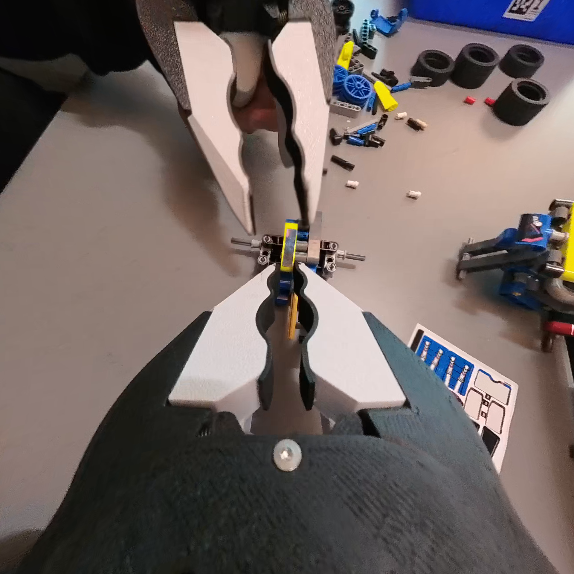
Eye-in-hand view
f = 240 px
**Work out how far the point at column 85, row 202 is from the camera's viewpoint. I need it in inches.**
About 7.9 in.

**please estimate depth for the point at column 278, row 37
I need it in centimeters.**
I'd say 12.4 cm.

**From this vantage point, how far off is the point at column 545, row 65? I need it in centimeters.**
30.8 cm, roughly.

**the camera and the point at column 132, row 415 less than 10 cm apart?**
yes

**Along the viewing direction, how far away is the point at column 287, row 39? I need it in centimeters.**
12.5 cm.

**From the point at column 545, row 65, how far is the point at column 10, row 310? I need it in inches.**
It comes to 24.3 in.

